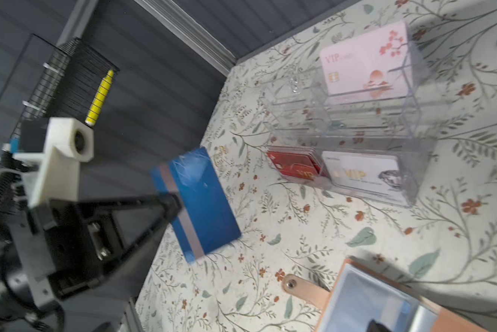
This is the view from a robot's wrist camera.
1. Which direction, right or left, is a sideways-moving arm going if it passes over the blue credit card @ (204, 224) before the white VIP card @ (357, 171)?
right
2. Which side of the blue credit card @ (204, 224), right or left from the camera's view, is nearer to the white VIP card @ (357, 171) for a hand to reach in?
right
